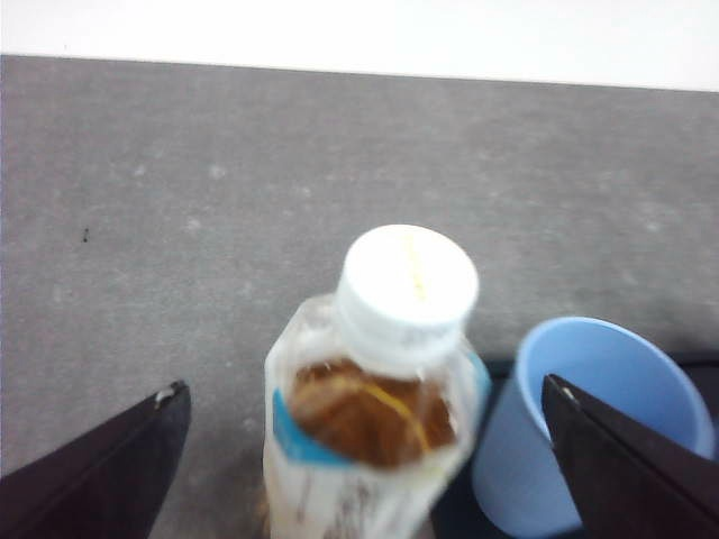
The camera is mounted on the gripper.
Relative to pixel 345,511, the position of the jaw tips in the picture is higher.
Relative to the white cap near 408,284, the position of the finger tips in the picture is lower.
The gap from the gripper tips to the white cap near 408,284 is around 0.029 metres.
